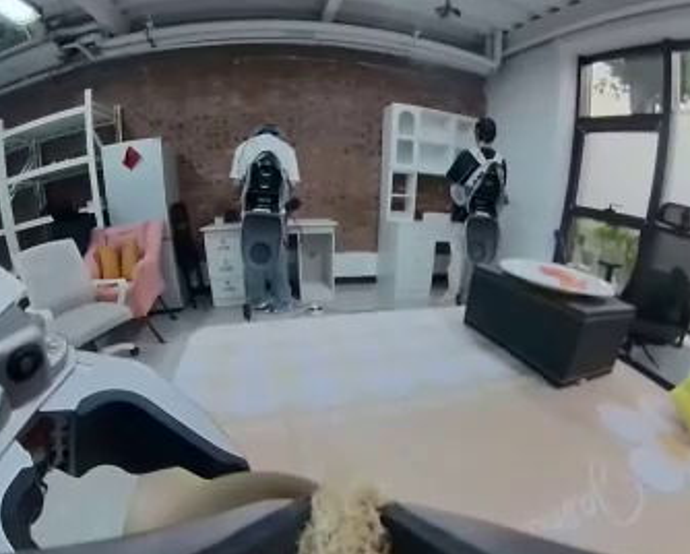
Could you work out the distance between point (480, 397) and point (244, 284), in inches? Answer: Just about 109.4 in.
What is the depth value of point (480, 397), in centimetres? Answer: It's 28.9 cm away.
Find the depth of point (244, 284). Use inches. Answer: Its depth is about 112.3 in.
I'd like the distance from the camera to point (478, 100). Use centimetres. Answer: Close to 348.5 cm.
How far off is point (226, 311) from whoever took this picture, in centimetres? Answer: Point (226, 311) sits about 286.0 cm away.
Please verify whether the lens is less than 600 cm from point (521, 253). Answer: Yes.
